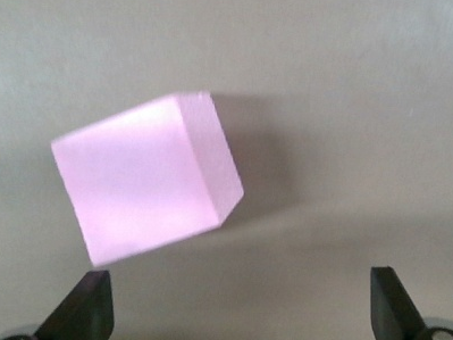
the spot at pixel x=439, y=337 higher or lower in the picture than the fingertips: Lower
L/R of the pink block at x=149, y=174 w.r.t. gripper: Left
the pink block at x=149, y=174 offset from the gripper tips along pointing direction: 2.4 centimetres
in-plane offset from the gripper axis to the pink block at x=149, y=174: Left by 4.0 centimetres, up by 3.2 centimetres
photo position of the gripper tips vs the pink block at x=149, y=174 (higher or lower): Lower
